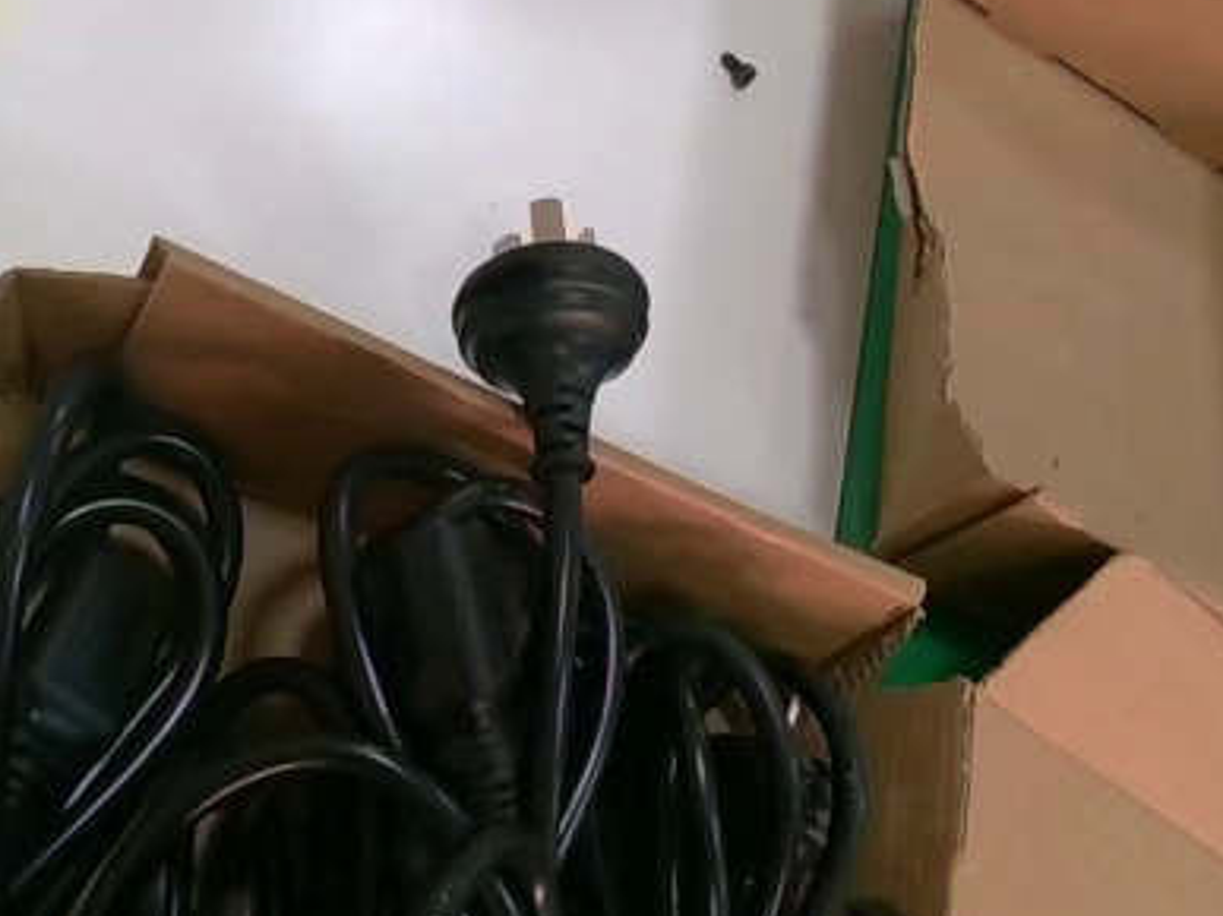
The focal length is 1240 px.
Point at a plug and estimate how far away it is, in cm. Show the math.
Position in the image: (554, 314)
Endpoints: (512, 394), (631, 263)
Size in pixels = √((631 - 512)² + (394 - 263)²) = 177 px
Real size ≈ 3.2 cm
Depth = focal length · real size / size in pixels = 1240 · 3.2 / 177 = 22.4 cm
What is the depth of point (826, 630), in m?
0.273
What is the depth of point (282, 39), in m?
0.322
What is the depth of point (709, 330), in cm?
34.4
